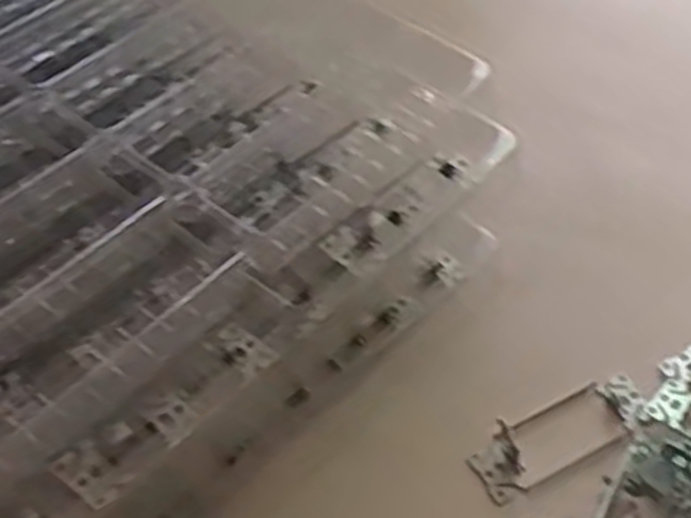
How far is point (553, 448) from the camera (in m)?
0.53
